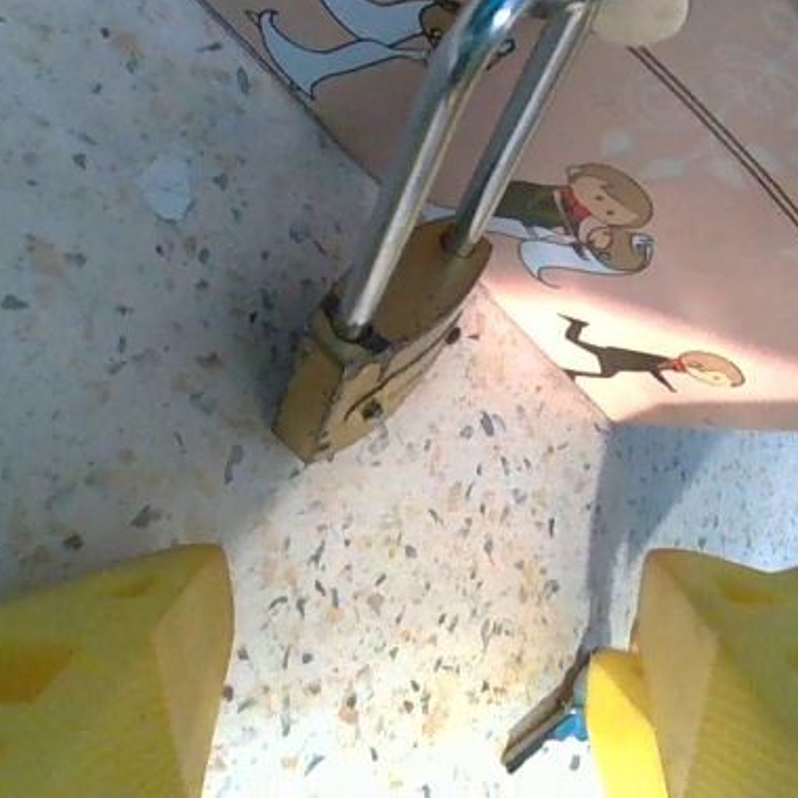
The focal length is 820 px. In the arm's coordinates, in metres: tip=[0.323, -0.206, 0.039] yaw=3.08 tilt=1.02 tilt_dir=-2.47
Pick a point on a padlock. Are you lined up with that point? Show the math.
Padlock: pixel (376, 353)
Where the gripper would land if lowered straight down: (273, 560)
Offset right in the image ≈ -0.006 m, ignoring height (the point only appears right of the landing spot because of the viewpoint)
Offset up in the image ≈ 0.028 m
Image right, in the arm's axes = (cos(yaw), sin(yaw)) = (cos(3.08), sin(3.08)) = (-0.998, 0.062)
Image up, in the arm's axes = (-sin(yaw), cos(yaw)) = (-0.062, -0.998)
Move = offset right × image right + offset up × image up = -0.006 × (-0.998, 0.062) + 0.028 × (-0.062, -0.998) = (0.004, -0.028) m
New position = tip + move = (0.323, -0.206) + (0.004, -0.028) = (0.327, -0.234) m
Length of the move = √(0.004² + (-0.028)²) = 0.028 m
Lined up (within 0.02 m)? 0.028 ≥ 0.02, so no
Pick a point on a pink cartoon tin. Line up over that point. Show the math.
Pink cartoon tin: pixel (759, 211)
Where the gripper would land if lowered straight down: (273, 560)
Offset right in the image ≈ 0.029 m
Offset up in the image ≈ 0.046 m
Image right, in the arm's axes = (cos(yaw), sin(yaw)) = (cos(3.08), sin(3.08)) = (-0.998, 0.062)
Image up, in the arm's axes = (-sin(yaw), cos(yaw)) = (-0.062, -0.998)
Move = offset right × image right + offset up × image up = 0.029 × (-0.998, 0.062) + 0.046 × (-0.062, -0.998) = (-0.032, -0.044) m
New position = tip + move = (0.323, -0.206) + (-0.032, -0.044) = (0.291, -0.250) m
Length of the move = √((-0.032)² + (-0.044)²) = 0.054 m
Lined up already (within 0.02 m)? 0.054 ≥ 0.02, so no
